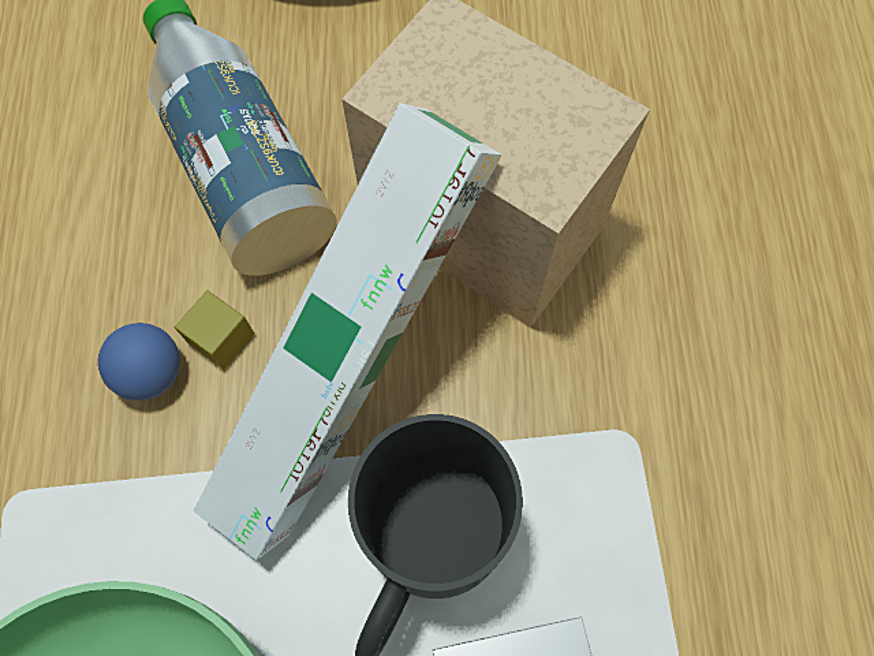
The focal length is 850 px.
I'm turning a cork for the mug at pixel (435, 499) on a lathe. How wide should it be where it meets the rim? 71 mm
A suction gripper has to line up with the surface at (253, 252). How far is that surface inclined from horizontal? 90°
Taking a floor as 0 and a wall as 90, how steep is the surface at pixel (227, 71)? 27°
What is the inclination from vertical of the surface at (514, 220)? 0°
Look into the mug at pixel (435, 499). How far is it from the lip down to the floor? 85 mm
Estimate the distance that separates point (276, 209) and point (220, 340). 78 mm
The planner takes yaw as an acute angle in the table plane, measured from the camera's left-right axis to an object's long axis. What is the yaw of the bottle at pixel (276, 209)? 62°
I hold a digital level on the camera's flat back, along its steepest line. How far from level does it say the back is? 20°
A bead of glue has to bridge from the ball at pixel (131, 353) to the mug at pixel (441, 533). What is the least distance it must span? 124 mm
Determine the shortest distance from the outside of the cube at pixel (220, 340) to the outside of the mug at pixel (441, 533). 112 mm
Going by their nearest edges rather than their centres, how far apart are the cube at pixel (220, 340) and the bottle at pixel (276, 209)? 18 mm
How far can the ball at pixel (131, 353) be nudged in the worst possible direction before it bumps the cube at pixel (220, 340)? 5 mm
